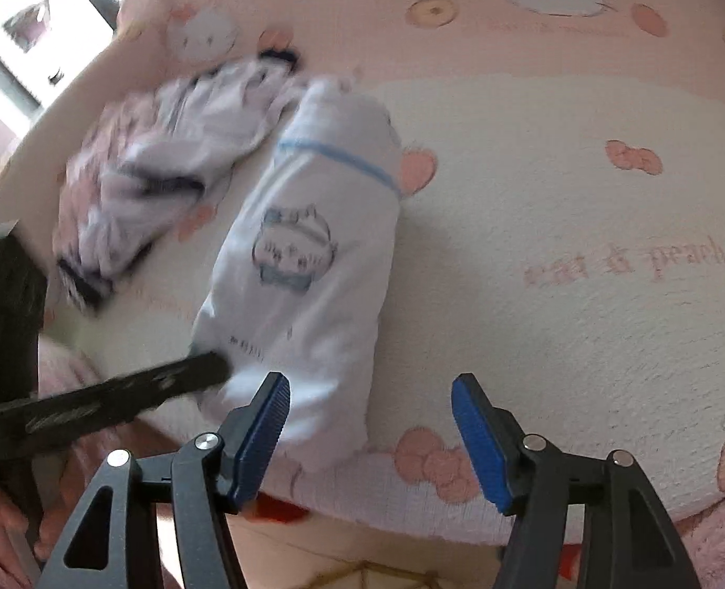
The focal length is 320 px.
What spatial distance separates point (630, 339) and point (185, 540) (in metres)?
0.185

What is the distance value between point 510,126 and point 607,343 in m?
0.167

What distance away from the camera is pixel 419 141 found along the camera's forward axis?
219mm

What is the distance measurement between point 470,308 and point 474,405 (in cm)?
7.0

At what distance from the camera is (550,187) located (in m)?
0.167

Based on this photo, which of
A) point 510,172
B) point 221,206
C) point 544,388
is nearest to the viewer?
point 544,388

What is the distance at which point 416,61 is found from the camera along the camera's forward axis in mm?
280

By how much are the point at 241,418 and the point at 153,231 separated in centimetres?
30.0

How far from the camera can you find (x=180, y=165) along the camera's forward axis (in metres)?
0.279

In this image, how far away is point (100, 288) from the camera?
0.972ft

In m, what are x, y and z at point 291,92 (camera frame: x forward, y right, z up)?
(0.309, -0.081, 0.229)

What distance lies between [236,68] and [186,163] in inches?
5.96

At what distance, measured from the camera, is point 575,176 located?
6.47 inches

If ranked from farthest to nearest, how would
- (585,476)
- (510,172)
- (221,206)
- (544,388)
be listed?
(221,206) > (510,172) > (544,388) > (585,476)

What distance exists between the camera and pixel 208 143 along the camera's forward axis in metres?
0.280

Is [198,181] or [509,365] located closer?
[509,365]

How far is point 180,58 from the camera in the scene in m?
0.431

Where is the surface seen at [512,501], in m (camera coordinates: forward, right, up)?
(0.059, 0.036, -0.049)

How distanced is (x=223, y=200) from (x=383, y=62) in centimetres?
23.3

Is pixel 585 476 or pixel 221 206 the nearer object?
pixel 585 476

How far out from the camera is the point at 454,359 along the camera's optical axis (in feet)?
0.487

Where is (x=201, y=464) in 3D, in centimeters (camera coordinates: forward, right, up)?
(6.6, -4.1, -4.2)

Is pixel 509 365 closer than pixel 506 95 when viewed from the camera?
Yes
